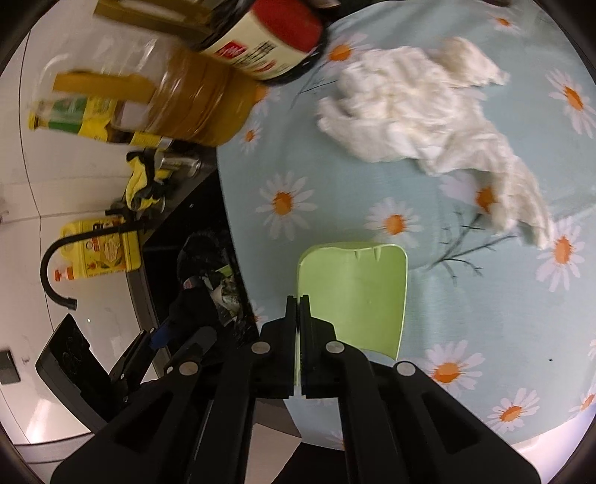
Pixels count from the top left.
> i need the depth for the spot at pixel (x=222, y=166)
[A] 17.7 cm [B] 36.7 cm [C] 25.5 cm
[C]
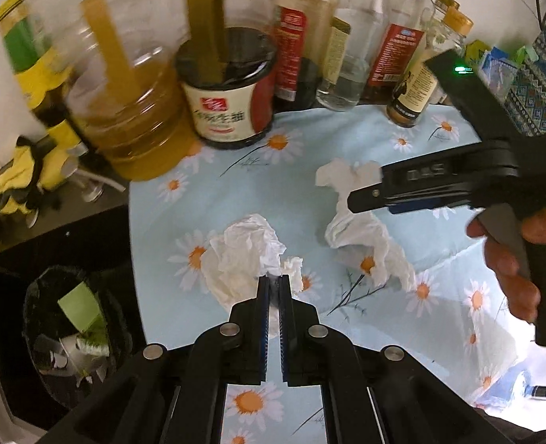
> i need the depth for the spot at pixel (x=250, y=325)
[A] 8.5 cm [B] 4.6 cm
[A]
